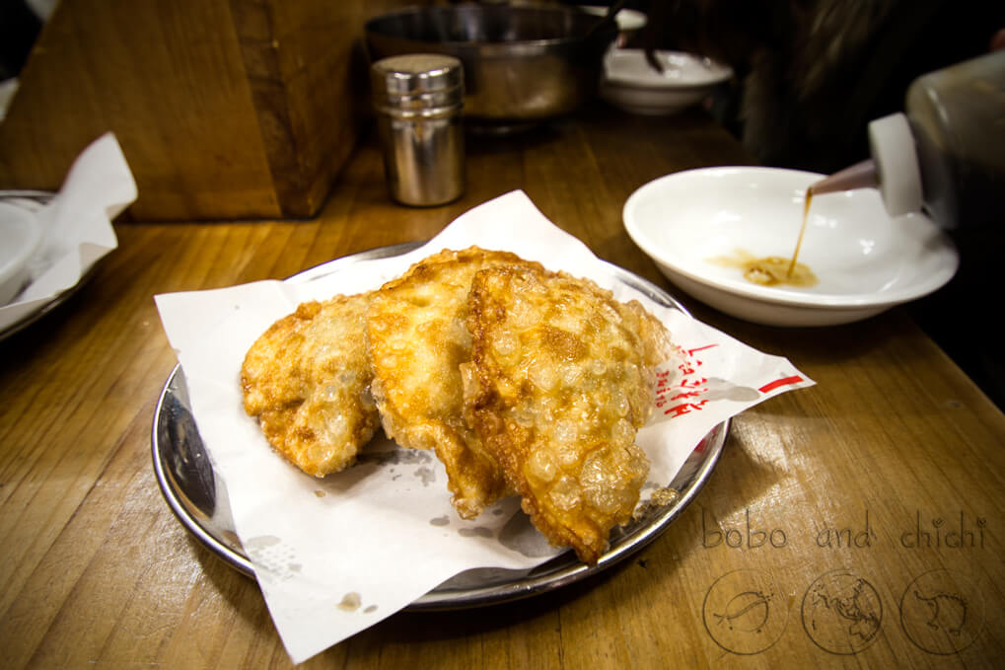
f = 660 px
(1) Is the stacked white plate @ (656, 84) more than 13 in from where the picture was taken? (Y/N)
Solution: Y
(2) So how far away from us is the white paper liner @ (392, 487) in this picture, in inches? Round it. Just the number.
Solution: 9
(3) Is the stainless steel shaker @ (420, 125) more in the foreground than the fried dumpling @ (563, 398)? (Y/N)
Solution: N
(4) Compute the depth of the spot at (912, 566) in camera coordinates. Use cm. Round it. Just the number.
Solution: 21
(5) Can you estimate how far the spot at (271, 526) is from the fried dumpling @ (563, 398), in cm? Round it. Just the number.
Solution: 10
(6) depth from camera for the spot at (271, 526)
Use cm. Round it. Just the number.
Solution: 20
